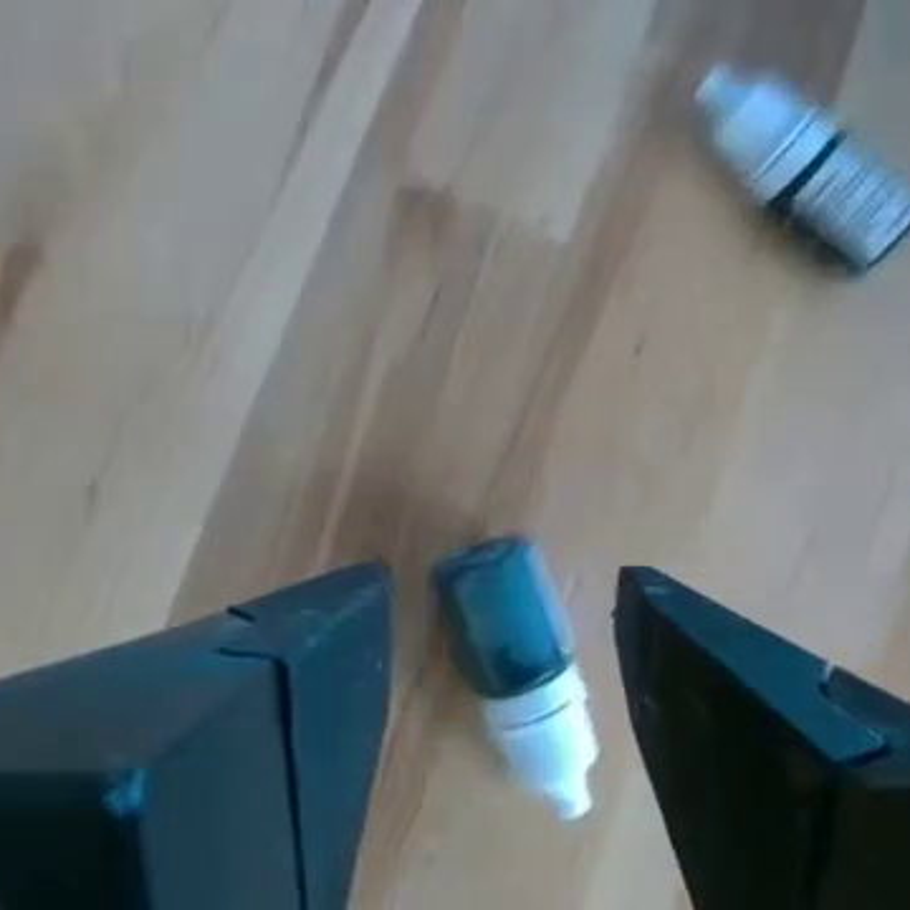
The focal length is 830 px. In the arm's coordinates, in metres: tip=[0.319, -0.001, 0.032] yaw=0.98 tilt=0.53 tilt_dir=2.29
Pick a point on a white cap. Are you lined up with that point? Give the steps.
White cap: pixel (547, 736)
Going straight down, the gripper lands at: (473, 592)
Gap right in the picture ≈ 0.013 m
Gap up in the picture ≈ -0.024 m
Picture right, in the arm's axes = (cos(yaw), sin(yaw)) = (cos(0.98), sin(0.98)) = (0.557, 0.830)
Picture up, in the arm's axes = (-sin(yaw), cos(yaw)) = (-0.830, 0.557)
Move = gap right × picture right + gap up × picture up = 0.013 × (0.557, 0.830) + (-0.024) × (-0.830, 0.557) = (0.027, -0.003) m
Target = tip + move = (0.319, -0.001) + (0.027, -0.003) = (0.346, -0.004) m
Length of the move = √(0.027² + (-0.003)²) = 0.027 m
Lined up (within 0.02 m)? 0.027 ≥ 0.02, so no
